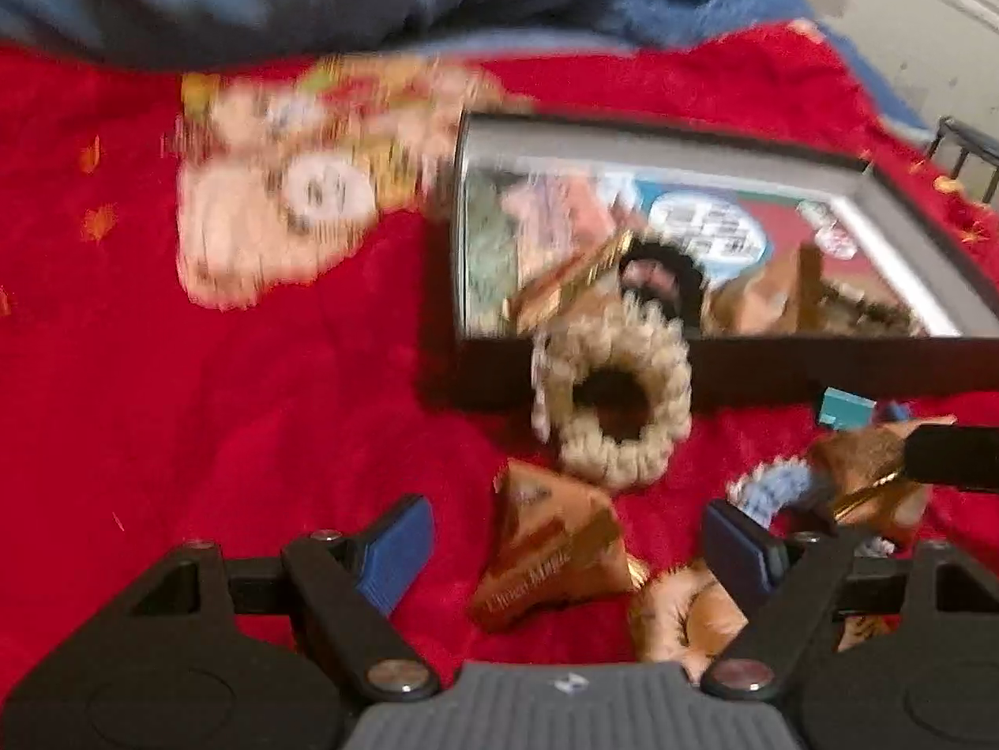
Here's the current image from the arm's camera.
### Edge to edge, how wide is the cream scrunchie at (629, 337) in centimetres? Roughly is fine. Just the number.
6

### Which object has the greater depth, the stool at (967, 141) or the black shallow box at (985, 344)?
stool

### Between the black shallow box at (985, 344) and the cream scrunchie at (629, 337), how far is it in centimetres? Roughly is fine. Just the number.
20

### How far away from the viewer does the cream scrunchie at (629, 337) sit in centimetres? Roughly is fine. Just the number.
20

